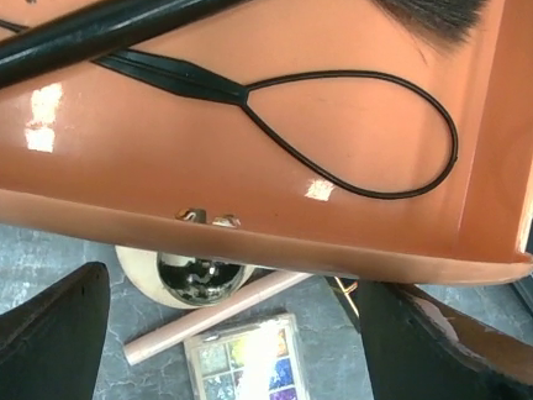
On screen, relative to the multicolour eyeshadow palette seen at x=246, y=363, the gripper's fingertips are higher.
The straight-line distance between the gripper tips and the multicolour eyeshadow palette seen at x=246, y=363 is 19.6cm.
